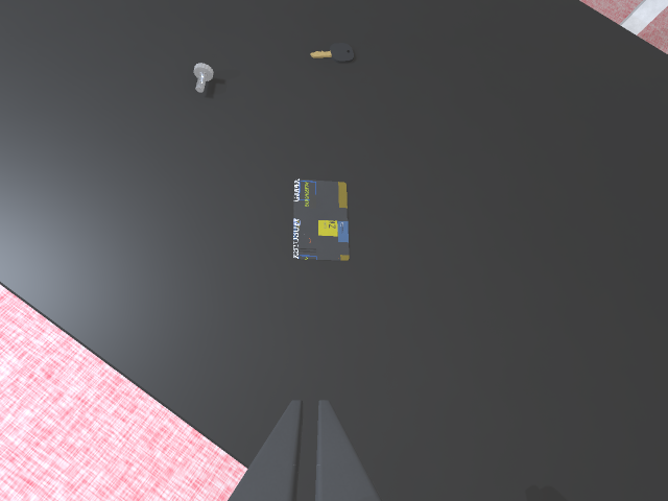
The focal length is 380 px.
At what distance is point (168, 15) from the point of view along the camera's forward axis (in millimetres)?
430

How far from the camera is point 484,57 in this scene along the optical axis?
494 mm

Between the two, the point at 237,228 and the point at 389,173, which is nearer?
the point at 237,228

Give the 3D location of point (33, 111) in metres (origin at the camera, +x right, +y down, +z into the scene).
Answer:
(-0.288, -0.134, 0.362)

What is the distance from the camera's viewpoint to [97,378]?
0.986 metres

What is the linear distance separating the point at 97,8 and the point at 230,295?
14.15 inches

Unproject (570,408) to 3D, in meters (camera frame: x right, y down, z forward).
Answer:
(0.220, 0.147, 0.351)

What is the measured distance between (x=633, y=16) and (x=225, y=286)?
212.4cm

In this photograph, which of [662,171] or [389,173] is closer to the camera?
[389,173]

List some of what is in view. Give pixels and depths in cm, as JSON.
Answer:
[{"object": "card", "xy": [320, 220], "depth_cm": 37.3}, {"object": "key", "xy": [337, 53], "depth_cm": 44.8}, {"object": "bolt", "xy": [203, 75], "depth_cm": 39.4}]

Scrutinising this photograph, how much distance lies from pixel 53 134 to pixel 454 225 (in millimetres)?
404

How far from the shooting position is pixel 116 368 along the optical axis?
0.300 meters

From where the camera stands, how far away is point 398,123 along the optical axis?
43.2 cm

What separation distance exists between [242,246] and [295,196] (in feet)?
0.241

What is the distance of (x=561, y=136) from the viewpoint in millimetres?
469

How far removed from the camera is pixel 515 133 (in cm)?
45.8

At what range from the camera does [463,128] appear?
0.446 metres

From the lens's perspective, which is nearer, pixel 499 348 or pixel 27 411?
pixel 499 348
